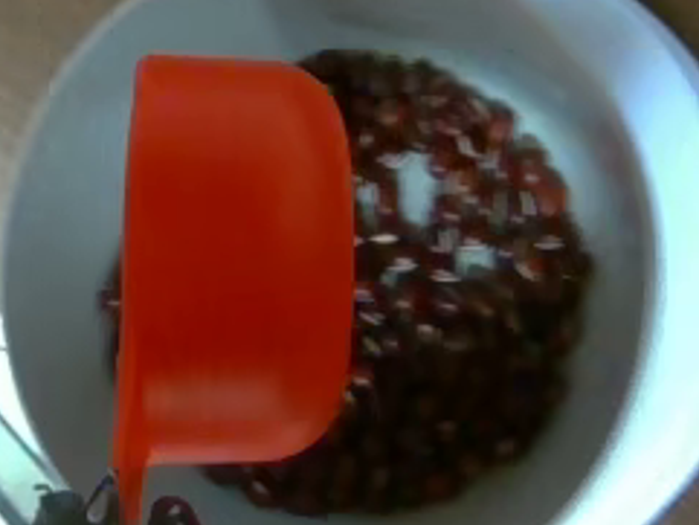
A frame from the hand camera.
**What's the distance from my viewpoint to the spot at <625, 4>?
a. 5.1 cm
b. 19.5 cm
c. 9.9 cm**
b.

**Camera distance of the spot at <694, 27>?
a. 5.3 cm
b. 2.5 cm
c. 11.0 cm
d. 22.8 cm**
d.

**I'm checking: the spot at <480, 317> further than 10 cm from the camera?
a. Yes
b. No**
a.

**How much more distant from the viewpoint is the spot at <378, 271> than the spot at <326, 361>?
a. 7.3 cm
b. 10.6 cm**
a.

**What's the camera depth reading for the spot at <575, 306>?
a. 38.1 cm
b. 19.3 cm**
b.

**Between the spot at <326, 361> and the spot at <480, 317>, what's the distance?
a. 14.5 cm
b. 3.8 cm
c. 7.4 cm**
c.

